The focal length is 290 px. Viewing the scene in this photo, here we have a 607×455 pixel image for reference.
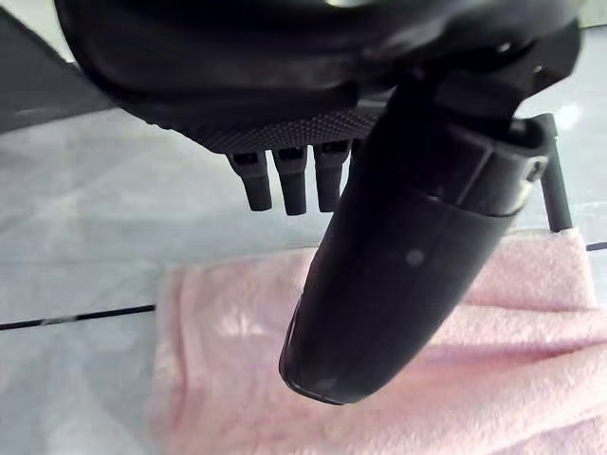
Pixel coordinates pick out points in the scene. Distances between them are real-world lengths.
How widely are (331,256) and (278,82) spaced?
3.6 cm

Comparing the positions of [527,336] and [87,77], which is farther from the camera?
[527,336]

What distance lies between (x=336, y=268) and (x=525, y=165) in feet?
0.127

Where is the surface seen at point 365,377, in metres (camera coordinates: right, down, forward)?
(0.012, 0.035, 0.073)

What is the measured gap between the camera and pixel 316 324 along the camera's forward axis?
7.1 cm

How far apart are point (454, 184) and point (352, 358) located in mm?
46

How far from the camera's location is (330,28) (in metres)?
0.044

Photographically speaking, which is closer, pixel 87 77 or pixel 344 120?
pixel 87 77

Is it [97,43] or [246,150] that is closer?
[97,43]

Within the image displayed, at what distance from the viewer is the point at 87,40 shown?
4.5cm

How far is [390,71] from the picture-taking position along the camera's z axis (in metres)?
0.051

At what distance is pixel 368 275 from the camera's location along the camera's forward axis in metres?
0.059

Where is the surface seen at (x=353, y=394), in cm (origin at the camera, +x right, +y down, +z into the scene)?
(1.0, 4.2, 7.7)

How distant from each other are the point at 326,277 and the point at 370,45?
45 mm

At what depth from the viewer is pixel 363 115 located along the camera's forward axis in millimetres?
69

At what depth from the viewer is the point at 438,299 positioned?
61 millimetres

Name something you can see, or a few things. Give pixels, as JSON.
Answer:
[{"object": "towel", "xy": [229, 371]}]

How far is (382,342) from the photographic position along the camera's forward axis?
0.217 feet
